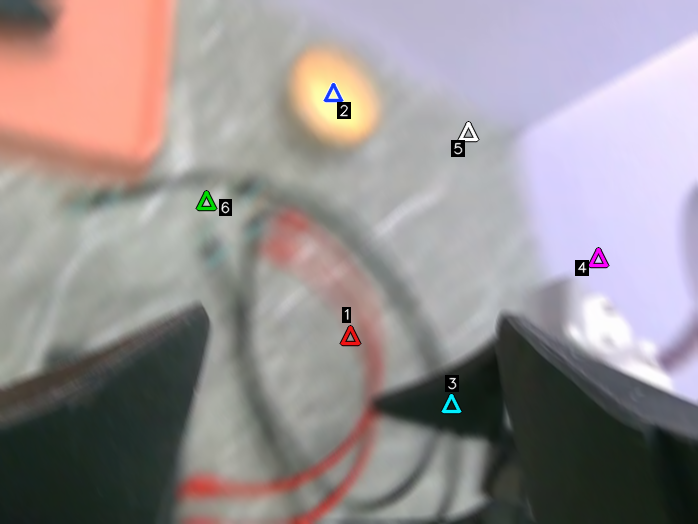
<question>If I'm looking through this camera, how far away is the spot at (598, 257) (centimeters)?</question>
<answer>84.2</answer>
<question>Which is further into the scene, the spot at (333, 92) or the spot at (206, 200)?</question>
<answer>spot at (333, 92)</answer>
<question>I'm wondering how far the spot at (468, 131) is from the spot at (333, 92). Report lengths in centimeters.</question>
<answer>36.7</answer>
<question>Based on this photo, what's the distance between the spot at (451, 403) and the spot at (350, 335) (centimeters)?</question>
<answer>24.5</answer>
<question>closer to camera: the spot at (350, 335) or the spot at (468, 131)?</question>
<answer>spot at (350, 335)</answer>
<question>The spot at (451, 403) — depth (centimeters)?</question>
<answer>32.1</answer>
